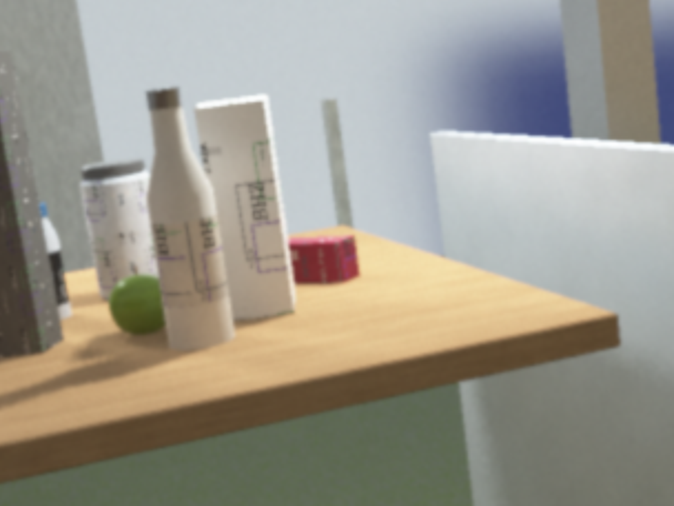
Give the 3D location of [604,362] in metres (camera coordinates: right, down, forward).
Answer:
(0.308, 0.126, 1.380)

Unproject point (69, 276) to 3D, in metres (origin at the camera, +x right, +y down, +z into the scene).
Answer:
(-0.353, 0.031, 1.611)

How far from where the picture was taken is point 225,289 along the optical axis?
1101mm

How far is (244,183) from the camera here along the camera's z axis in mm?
1165

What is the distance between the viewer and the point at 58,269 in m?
1.315

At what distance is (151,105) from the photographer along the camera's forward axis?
1072mm

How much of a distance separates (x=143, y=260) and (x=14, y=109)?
0.902ft

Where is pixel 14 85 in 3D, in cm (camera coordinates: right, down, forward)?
(-30.4, -15.7, 116.0)

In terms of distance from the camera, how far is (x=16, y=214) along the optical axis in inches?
44.66

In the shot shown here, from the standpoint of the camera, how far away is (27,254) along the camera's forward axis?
1.147 metres

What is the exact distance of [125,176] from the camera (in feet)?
4.463

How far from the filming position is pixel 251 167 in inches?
45.76

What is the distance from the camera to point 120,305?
3.781 feet
